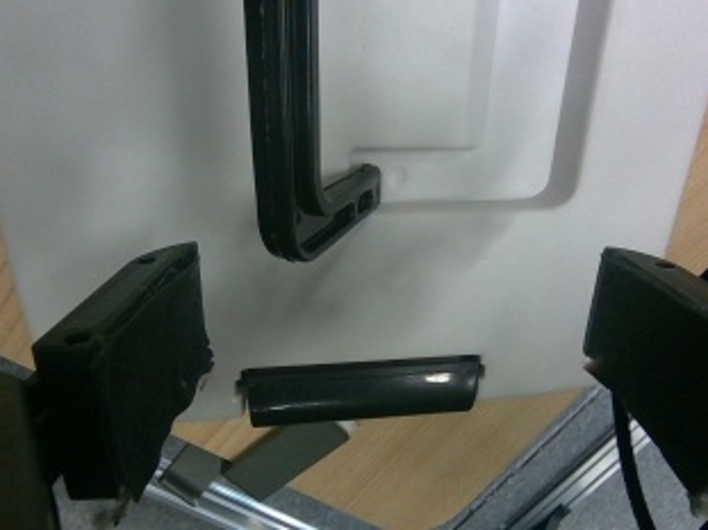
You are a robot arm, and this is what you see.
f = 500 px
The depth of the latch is 13.8 cm.
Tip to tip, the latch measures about 6.6 cm.
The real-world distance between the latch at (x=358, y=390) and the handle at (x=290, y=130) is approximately 8.6 cm.
